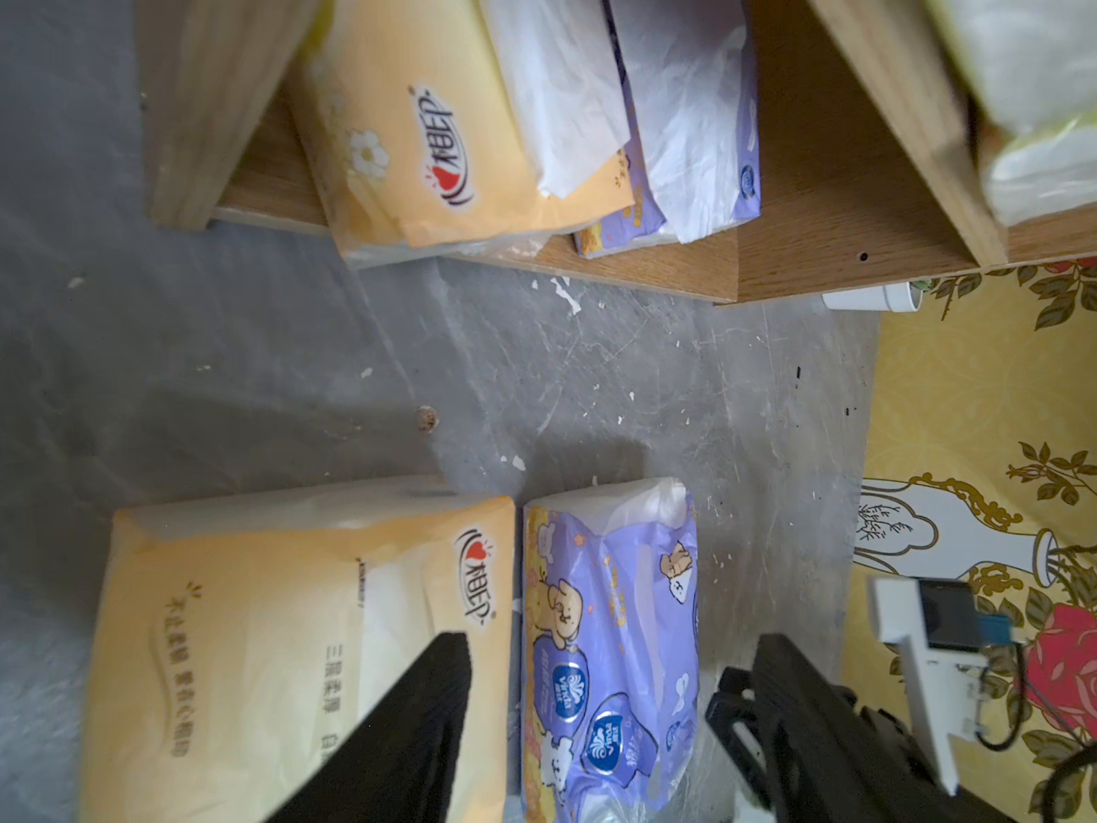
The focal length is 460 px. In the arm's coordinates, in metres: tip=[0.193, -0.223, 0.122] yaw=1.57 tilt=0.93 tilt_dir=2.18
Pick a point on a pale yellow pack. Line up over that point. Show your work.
Pale yellow pack: at (278, 601)
Where the gripper would land: (446, 579)
Error right in the image ≈ -0.042 m
Error up in the image ≈ 0.006 m (measured in the arm's xy plane; from this camera angle, the point appears below the landing spot)
Image right, in the arm's axes = (cos(yaw), sin(yaw)) = (cos(1.57), sin(1.57)) = (0.001, 1.000)
Image up, in the arm's axes = (-sin(yaw), cos(yaw)) = (-1.000, 0.001)
Move = error right × image right + error up × image up = -0.042 × (0.001, 1.000) + 0.006 × (-1.000, 0.001) = (-0.006, -0.042) m
Target = tip + move = (0.193, -0.223) + (-0.006, -0.042) = (0.187, -0.265) m
Distance to move = √((-0.006)² + (-0.042)²) = 0.042 m
Lined up to begin with (within 0.02 m)? 0.042 ≥ 0.02, so no
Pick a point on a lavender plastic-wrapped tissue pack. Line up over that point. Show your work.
Lavender plastic-wrapped tissue pack: at (607, 538)
Where the gripper would land: (446, 579)
Error right in the image ≈ 0.079 m
Error up in the image ≈ -0.005 m (measured in the arm's xy plane; from this camera angle, the point appears above the landing spot)
Image right, in the arm's axes = (cos(yaw), sin(yaw)) = (cos(1.57), sin(1.57)) = (0.001, 1.000)
Image up, in the arm's axes = (-sin(yaw), cos(yaw)) = (-1.000, 0.001)
Move = error right × image right + error up × image up = 0.079 × (0.001, 1.000) + (-0.005) × (-1.000, 0.001) = (0.005, 0.079) m
Target = tip + move = (0.193, -0.223) + (0.005, 0.079) = (0.198, -0.144) m
Distance to move = √(0.005² + 0.079²) = 0.079 m
Lined up to begin with (within 0.02 m)? 0.079 ≥ 0.02, so no
